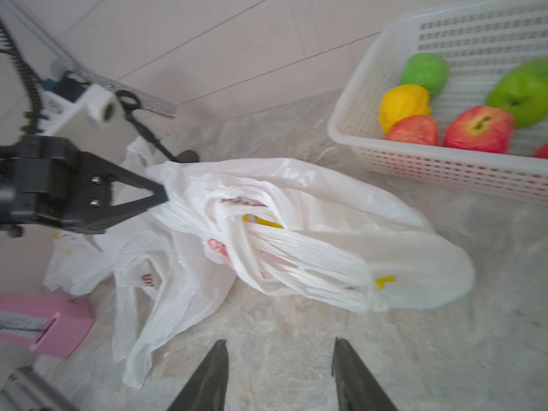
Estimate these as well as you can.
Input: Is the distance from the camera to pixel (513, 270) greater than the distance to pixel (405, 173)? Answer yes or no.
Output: no
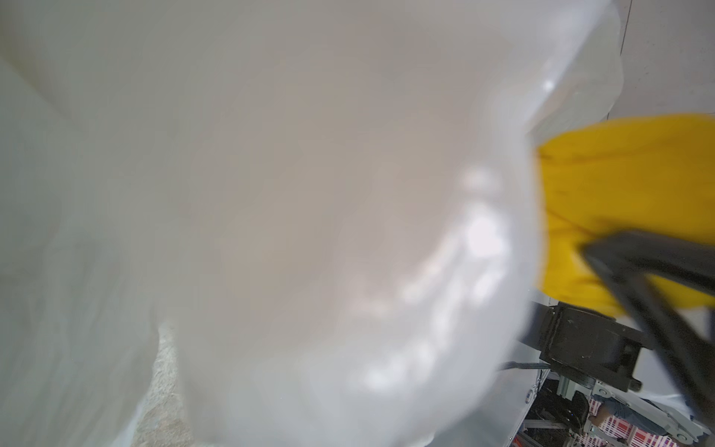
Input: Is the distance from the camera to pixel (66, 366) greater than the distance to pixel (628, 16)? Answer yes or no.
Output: no
